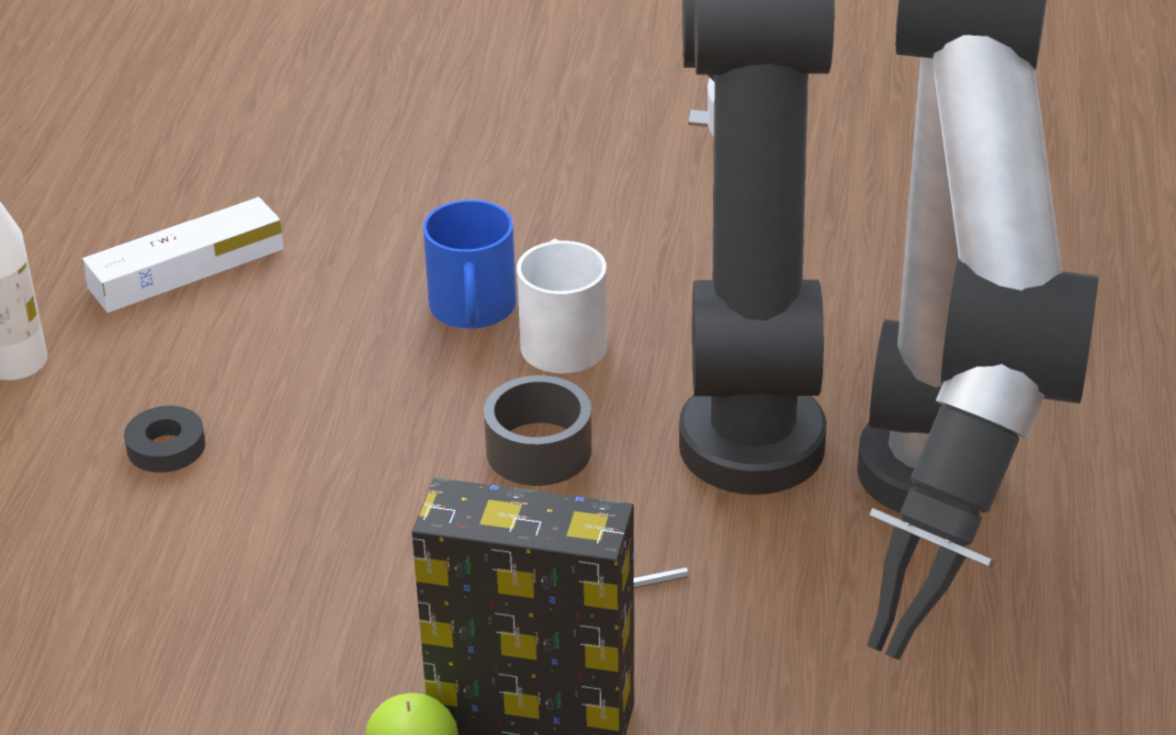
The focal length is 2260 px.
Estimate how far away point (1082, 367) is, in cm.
158.6
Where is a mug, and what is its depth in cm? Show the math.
Location: (469, 264)
Opposite edges: (426, 267), (513, 260)
Apparent span = √((513 − 426)² + (267 − 260)²) = 87 px
True span ≈ 8.2 cm
Depth = focal length × true span ÷ apparent span = 2260 × 8.2 ÷ 87 = 213.0 cm
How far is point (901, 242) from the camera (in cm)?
223.7
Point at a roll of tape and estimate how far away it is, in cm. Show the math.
Location: (168, 450)
Opposite edges: (126, 445), (203, 432)
Apparent span = √((203 − 126)² + (445 − 432)²) = 78 px
True span ≈ 6.8 cm
Depth = focal length × true span ÷ apparent span = 2260 × 6.8 ÷ 78 = 197.0 cm
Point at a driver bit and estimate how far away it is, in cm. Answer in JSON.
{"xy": [661, 578], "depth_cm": 186.1}
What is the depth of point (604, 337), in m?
2.09
